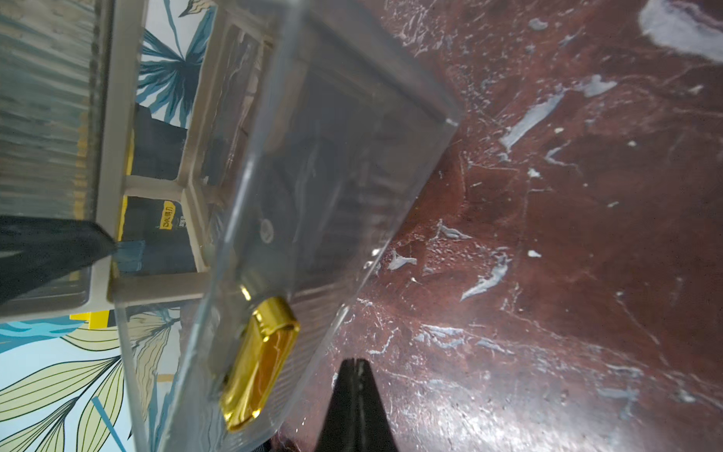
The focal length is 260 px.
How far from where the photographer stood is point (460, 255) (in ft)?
0.549

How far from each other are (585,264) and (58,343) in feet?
2.826

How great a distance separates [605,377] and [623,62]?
133mm

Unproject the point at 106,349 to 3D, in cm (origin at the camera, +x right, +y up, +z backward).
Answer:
(-57.8, -26.1, -56.6)

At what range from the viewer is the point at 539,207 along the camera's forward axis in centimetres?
14.1

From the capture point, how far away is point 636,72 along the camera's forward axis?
119 mm

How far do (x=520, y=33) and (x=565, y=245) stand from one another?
0.113 meters

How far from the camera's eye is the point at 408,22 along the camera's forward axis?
7.99 inches

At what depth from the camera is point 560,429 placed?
131 millimetres

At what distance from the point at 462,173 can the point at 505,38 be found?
2.98 inches

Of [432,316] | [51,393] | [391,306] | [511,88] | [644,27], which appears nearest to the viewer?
[644,27]

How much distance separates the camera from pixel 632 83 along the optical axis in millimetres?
120

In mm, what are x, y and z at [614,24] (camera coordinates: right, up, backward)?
(118, 87, -125)

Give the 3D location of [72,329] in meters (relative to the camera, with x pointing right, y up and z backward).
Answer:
(-0.621, -0.208, -0.535)

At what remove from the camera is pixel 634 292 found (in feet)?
0.383

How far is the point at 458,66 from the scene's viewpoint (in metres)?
0.174

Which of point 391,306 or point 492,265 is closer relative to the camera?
point 492,265

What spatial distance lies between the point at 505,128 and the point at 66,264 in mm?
209

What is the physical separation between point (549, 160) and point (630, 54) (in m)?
0.049

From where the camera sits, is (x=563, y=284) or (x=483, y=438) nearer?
(x=563, y=284)

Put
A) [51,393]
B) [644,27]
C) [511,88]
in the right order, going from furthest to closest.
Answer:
1. [51,393]
2. [511,88]
3. [644,27]

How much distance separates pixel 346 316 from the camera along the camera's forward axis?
233 mm

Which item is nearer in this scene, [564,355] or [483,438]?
[564,355]
